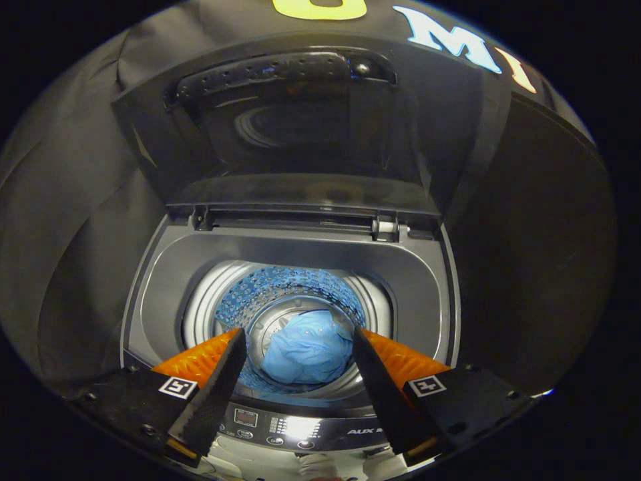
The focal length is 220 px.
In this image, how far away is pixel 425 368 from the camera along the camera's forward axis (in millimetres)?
82

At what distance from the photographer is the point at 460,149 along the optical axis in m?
0.15

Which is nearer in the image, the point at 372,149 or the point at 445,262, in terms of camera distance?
the point at 372,149

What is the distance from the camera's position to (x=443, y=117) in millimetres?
131

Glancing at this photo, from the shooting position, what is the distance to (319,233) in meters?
0.25

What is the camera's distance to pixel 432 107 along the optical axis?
0.412 ft

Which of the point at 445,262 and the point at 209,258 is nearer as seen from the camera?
the point at 445,262

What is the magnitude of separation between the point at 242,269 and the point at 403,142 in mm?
277

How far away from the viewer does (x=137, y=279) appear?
20.5 centimetres

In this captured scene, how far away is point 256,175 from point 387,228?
0.15m

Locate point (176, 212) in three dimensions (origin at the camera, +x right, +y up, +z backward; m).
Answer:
(-0.211, 0.050, -0.272)

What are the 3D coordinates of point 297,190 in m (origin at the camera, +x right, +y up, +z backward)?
(-0.024, 0.062, -0.226)

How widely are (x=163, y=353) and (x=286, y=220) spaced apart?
24.2 centimetres

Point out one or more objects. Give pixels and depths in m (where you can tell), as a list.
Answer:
- black cloth wall [57, 200]
- washing machine [297, 250]: 0.269 m
- control panel [297, 426]

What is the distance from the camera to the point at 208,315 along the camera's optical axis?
27.1 cm

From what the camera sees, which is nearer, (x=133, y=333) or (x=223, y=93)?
(x=223, y=93)

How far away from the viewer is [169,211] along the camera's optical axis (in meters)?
0.27

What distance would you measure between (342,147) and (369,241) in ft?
0.38
